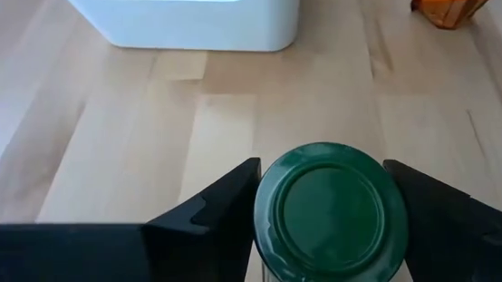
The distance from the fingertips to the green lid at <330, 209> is 0.03 m.
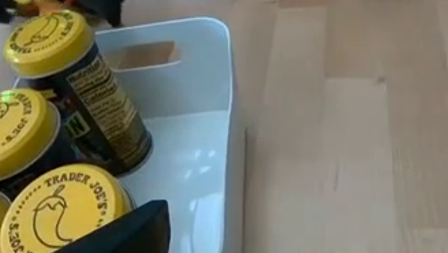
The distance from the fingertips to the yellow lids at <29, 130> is 0.15 m.
